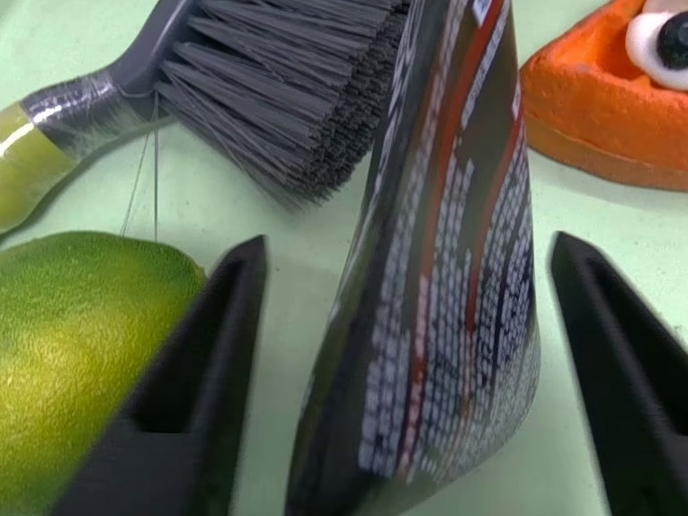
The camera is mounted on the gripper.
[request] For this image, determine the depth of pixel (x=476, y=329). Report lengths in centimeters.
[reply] around 7.3 centimeters
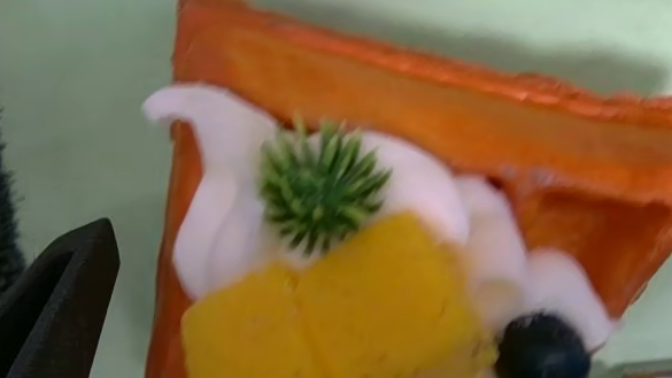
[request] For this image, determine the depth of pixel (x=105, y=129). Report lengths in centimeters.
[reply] around 14.9 centimeters
